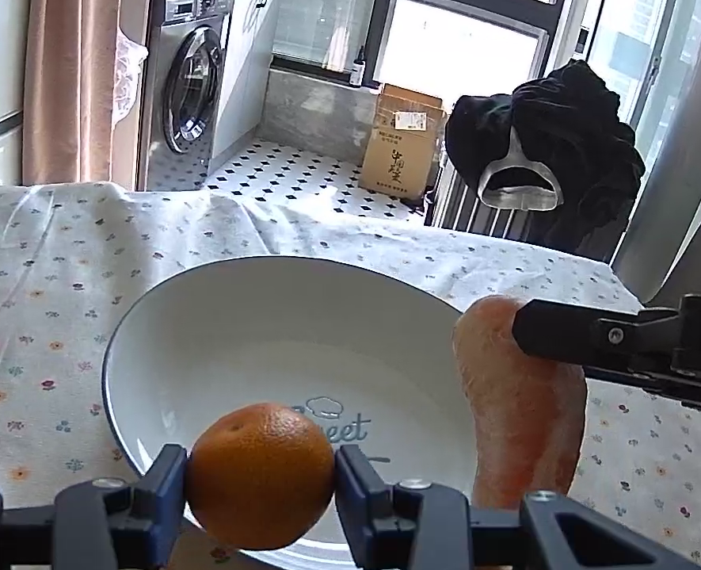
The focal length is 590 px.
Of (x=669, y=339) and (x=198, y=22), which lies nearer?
(x=669, y=339)

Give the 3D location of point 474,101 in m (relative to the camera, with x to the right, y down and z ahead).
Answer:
(0.277, -0.399, 1.229)

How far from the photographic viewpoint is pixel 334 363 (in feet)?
1.041

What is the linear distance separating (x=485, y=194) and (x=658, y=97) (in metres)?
0.644

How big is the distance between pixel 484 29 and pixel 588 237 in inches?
68.35

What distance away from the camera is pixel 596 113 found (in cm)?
114.6

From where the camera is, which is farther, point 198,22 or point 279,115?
point 279,115

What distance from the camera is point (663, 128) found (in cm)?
131.2

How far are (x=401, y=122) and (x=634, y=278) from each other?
136.7 cm

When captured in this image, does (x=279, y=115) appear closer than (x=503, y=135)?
No

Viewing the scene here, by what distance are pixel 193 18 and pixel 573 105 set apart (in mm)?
1133

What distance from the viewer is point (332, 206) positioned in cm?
234.5

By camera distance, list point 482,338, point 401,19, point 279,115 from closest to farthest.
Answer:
point 482,338
point 401,19
point 279,115

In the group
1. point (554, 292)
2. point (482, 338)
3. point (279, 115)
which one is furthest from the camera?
point (279, 115)

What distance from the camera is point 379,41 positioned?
8.648 feet

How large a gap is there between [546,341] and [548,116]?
1.101m

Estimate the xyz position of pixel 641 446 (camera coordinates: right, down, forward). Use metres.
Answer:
(0.189, 0.098, 0.334)

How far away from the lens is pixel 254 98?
8.473ft

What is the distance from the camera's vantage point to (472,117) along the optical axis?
1.207m

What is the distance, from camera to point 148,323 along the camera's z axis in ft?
0.873

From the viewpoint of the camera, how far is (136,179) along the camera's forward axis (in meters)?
1.611

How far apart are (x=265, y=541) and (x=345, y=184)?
2.495 metres

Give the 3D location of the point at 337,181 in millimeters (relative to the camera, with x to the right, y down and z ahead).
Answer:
(-51, -453, 2574)
